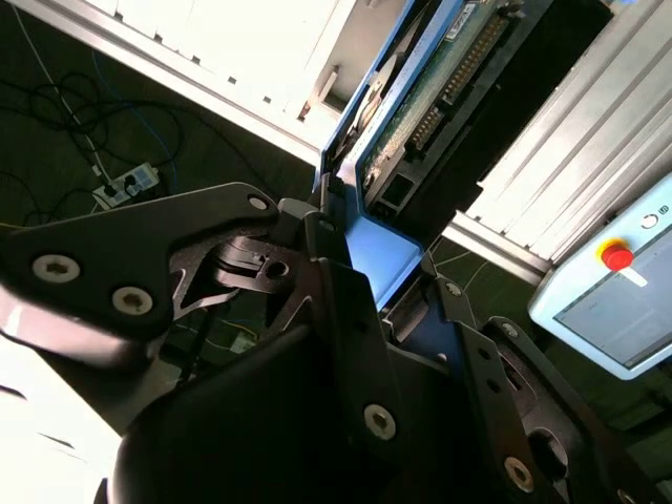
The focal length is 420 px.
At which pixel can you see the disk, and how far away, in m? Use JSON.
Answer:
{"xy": [420, 105], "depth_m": 0.128}

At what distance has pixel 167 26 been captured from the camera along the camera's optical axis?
1.323ft

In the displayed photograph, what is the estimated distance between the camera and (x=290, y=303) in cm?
10.1

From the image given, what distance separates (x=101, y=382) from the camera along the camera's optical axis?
6.6cm

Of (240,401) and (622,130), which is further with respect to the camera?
(622,130)

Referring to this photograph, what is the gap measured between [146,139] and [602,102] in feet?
4.139

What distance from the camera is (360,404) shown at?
0.067m

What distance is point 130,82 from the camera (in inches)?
48.45

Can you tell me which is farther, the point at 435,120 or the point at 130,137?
the point at 130,137

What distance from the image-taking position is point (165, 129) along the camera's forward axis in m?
1.298

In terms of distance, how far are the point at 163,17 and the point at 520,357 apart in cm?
44.1

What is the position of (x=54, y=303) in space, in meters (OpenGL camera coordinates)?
(-0.042, -0.008, -0.062)

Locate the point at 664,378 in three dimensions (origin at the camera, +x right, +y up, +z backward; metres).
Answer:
(1.413, -0.552, -1.761)

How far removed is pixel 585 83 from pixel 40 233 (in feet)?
1.630

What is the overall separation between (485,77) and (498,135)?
16mm

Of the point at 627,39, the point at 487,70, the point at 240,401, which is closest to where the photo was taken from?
the point at 240,401

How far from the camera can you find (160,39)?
410 mm

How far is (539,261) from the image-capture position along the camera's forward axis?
53.0 cm
